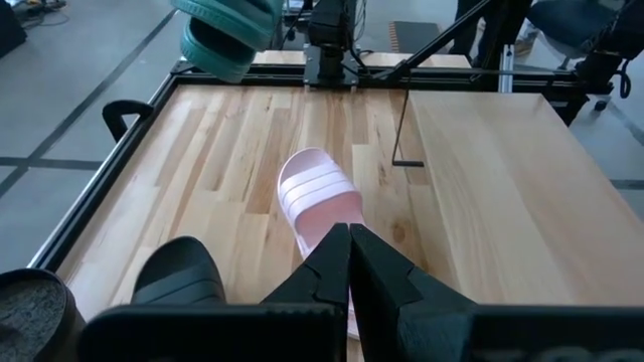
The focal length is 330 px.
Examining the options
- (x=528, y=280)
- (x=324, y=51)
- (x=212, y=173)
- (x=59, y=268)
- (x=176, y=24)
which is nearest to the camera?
(x=528, y=280)

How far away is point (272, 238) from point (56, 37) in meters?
3.959

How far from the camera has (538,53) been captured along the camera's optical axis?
8.687ft

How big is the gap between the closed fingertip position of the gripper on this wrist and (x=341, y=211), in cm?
31.3

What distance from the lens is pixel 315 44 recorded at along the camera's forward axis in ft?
2.345

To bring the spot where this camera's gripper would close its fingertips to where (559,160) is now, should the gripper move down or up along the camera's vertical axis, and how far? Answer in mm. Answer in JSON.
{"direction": "up", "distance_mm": 47}

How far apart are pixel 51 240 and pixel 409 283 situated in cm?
56.2

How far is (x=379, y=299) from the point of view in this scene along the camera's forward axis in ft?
0.231

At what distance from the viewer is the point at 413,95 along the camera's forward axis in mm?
477

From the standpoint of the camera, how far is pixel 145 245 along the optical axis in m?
0.470

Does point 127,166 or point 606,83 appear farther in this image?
point 606,83

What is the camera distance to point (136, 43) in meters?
3.071

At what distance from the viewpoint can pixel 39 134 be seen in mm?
2129

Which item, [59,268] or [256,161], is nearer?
[59,268]

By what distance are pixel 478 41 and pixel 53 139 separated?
249.6cm

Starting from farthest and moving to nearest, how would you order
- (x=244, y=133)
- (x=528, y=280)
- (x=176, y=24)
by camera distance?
(x=176, y=24) > (x=244, y=133) > (x=528, y=280)

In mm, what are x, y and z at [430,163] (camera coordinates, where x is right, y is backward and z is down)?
(122, -377, -24)

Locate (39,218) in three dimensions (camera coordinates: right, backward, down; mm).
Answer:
(-1444, -1637, 177)

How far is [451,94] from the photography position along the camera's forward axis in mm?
480

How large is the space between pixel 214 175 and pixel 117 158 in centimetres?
18.1

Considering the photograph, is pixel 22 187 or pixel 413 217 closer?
pixel 413 217

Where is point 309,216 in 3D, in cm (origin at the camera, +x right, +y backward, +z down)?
(-1.8, -41.1, 4.1)

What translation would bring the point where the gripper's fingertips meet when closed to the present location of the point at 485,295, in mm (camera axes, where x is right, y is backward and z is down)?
(123, -157, 73)

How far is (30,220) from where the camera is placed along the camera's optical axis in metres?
1.632

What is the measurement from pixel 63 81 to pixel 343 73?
2865mm

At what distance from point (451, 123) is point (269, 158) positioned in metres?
0.322

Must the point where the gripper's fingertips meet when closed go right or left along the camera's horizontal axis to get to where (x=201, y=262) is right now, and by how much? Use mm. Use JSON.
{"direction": "left", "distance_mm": 146}
